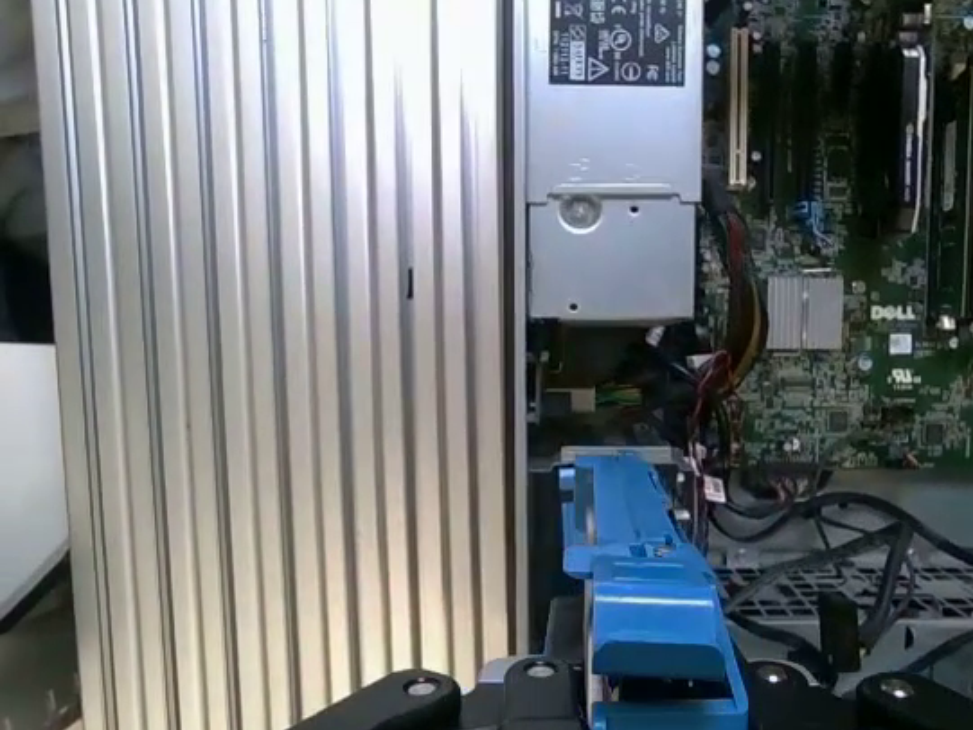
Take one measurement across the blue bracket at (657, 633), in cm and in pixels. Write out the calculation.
Real size ≈ 2.1 cm
Edge pixels: (589, 644), (724, 623)
Size in the image = sqrt((724 - 589)^2 + (644 - 623)^2) = 137 px
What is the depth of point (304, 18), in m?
0.44
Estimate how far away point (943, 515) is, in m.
0.45
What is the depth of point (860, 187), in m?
0.42
